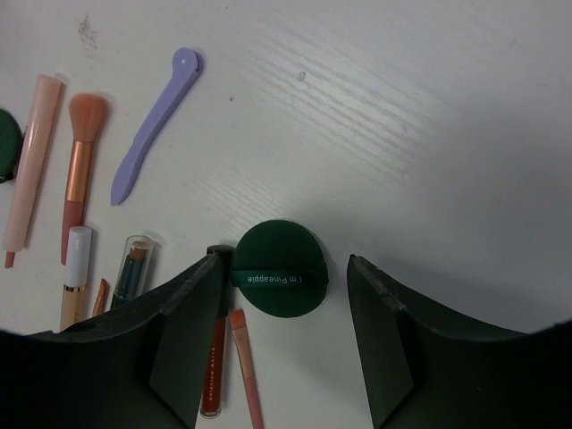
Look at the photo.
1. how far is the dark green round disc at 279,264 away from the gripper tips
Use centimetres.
~2.6 cm.
